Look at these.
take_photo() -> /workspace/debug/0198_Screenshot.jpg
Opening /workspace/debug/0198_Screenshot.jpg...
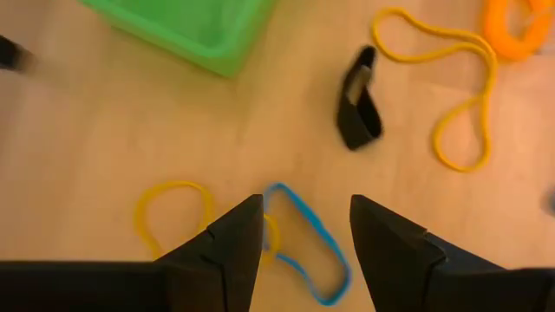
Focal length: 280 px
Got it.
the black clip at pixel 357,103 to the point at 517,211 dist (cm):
11.7
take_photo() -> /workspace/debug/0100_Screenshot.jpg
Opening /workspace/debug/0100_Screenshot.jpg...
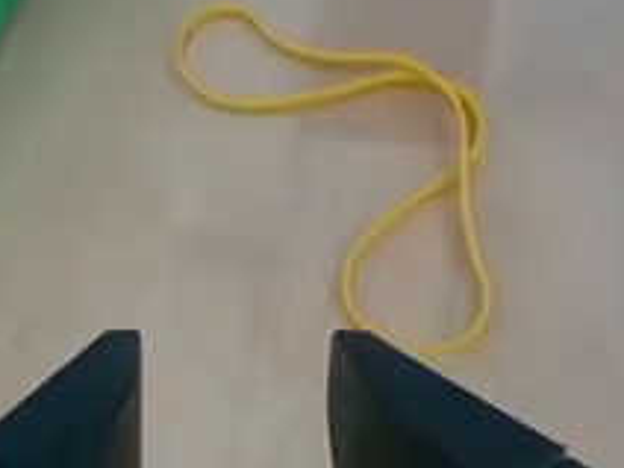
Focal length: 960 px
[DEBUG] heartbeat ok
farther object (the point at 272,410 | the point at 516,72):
point at 516,72
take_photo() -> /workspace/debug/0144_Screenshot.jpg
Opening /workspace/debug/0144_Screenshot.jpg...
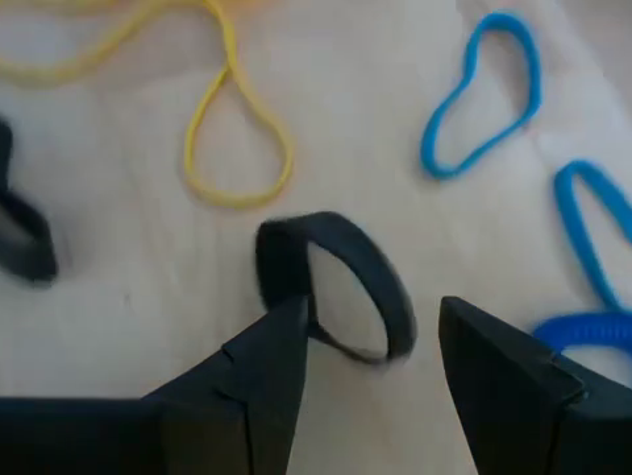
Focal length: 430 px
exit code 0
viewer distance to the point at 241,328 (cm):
12.8
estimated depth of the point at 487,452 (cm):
7.9
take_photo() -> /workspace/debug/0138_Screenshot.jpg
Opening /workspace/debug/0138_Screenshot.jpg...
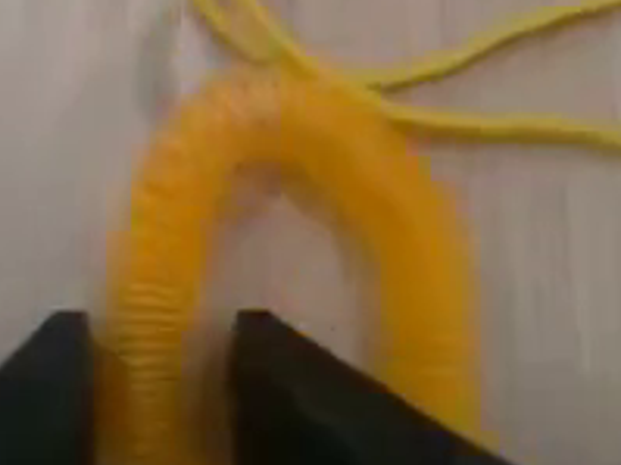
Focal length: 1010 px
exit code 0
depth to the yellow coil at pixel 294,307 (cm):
10.5
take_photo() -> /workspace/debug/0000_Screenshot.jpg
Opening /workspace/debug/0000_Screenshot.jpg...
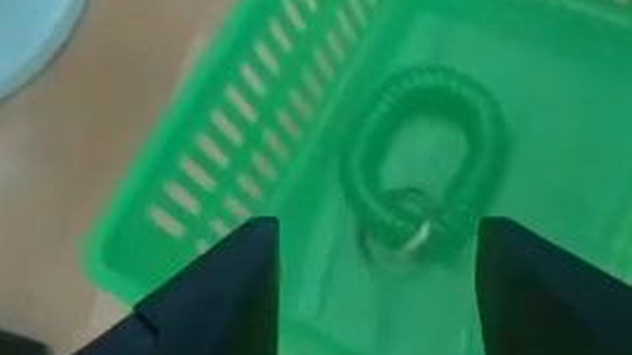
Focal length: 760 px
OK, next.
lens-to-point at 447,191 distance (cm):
21.0
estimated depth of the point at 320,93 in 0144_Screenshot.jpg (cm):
15.2
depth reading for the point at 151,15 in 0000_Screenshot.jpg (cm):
26.0
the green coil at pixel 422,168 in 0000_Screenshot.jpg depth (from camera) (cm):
21.6
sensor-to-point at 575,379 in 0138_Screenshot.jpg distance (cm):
10.7
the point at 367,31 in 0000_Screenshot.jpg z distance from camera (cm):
23.2
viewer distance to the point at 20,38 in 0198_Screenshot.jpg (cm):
17.6
